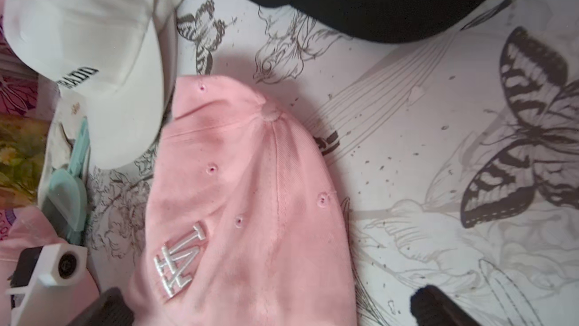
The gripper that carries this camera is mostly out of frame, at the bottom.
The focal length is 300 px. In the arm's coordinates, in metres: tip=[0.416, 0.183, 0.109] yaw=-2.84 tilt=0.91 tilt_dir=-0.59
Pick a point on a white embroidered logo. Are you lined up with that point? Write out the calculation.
White embroidered logo: pixel (180, 263)
Where the gripper would land if it went straight down: (380, 259)
Error right in the image ≈ -0.100 m
Error up in the image ≈ -0.006 m
Image right, in the arm's axes = (cos(yaw), sin(yaw)) = (cos(-2.84), sin(-2.84)) = (-0.955, -0.297)
Image up, in the arm's axes = (-sin(yaw), cos(yaw)) = (0.297, -0.955)
Move = error right · image right + error up · image up = -0.100 · (-0.955, -0.297) + (-0.006) · (0.297, -0.955) = (0.094, 0.035) m
New position = tip + move = (0.416, 0.183) + (0.094, 0.035) = (0.510, 0.218) m
Distance to move = √(0.094² + 0.035²) = 0.100 m
Lined up (within 0.02 m)? 0.100 ≥ 0.02, so no
